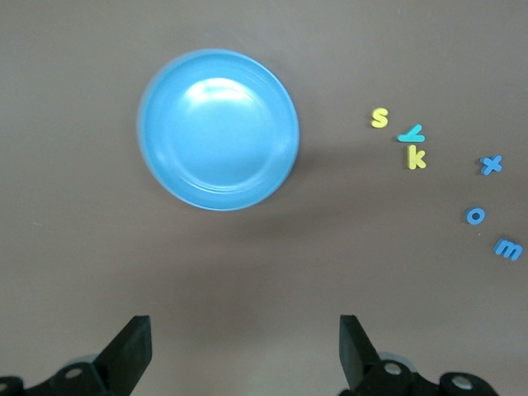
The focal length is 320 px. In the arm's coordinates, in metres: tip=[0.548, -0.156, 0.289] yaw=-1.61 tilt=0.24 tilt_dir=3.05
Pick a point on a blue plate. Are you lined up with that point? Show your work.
Blue plate: pixel (219, 125)
Going straight down, the gripper lands at: (260, 182)
Gap right in the image ≈ -0.052 m
Gap up in the image ≈ 0.074 m
Image right, in the arm's axes = (cos(yaw), sin(yaw)) = (cos(-1.61), sin(-1.61)) = (-0.039, -0.999)
Image up, in the arm's axes = (-sin(yaw), cos(yaw)) = (0.999, -0.039)
Move = gap right × image right + gap up × image up = -0.052 × (-0.039, -0.999) + 0.074 × (0.999, -0.039) = (0.076, 0.049) m
New position = tip + move = (0.548, -0.156) + (0.076, 0.049) = (0.624, -0.107) m
Length of the move = √(0.076² + 0.049²) = 0.090 m
Lined up (within 0.02 m)? 0.090 ≥ 0.02, so no
